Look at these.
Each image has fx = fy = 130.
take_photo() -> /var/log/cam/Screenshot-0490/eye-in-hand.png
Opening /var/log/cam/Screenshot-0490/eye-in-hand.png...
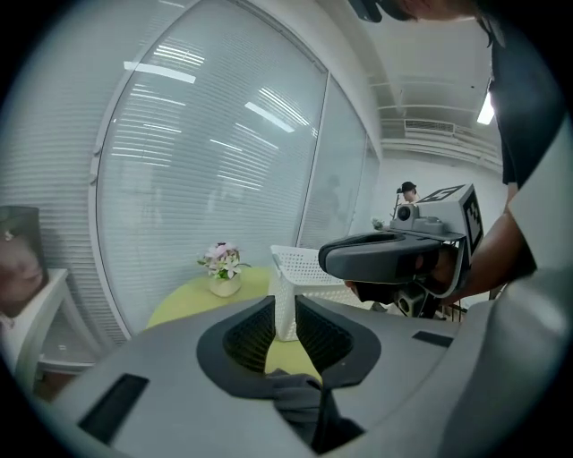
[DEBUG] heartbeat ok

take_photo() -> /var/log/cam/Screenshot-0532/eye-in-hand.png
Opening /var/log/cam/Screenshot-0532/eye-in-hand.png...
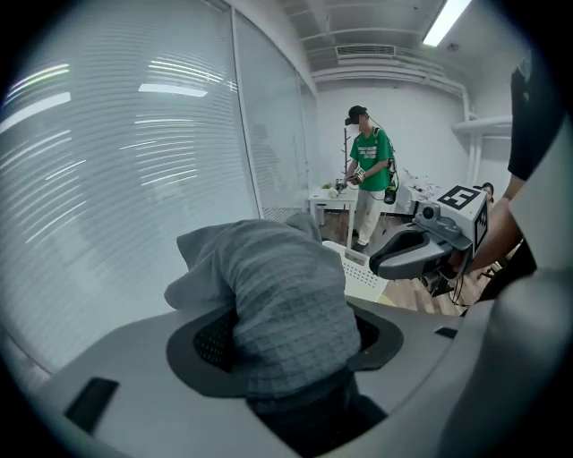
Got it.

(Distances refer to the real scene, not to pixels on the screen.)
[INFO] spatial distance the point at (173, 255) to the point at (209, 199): 259 millimetres
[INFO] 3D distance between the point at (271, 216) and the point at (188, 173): 603 millimetres
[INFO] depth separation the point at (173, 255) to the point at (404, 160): 1503 millimetres
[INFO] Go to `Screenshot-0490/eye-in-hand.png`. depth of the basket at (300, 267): 533 millimetres
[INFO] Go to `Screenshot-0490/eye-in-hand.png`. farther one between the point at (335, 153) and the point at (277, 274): the point at (335, 153)
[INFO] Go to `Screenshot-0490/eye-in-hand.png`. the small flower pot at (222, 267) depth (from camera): 400 millimetres
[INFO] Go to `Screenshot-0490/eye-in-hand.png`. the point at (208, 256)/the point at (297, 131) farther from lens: the point at (297, 131)
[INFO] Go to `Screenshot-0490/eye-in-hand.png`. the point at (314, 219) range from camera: 1102 millimetres
